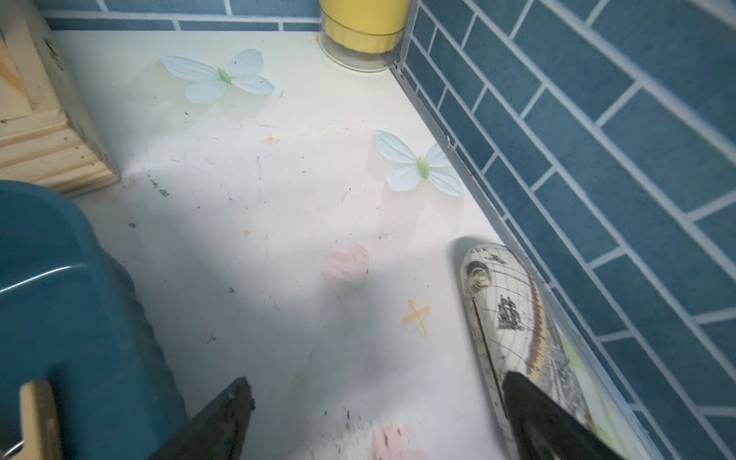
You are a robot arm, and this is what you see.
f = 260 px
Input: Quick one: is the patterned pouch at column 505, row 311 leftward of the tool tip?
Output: Nope
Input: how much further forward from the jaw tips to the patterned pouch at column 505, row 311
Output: Only counting the approach direction, the patterned pouch at column 505, row 311 is forward of the fingertip plane by 0.085 meters.
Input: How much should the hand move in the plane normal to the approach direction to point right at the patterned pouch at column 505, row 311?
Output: To line the gripper up with the patterned pouch at column 505, row 311 in its own frame, it should move 0.096 meters to the right and 0.041 meters down.
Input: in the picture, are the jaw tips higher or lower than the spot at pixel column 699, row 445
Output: In the picture, the jaw tips appear higher than the spot at pixel column 699, row 445.
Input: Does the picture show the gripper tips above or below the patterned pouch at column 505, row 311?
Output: In the picture, the gripper tips are below the patterned pouch at column 505, row 311.
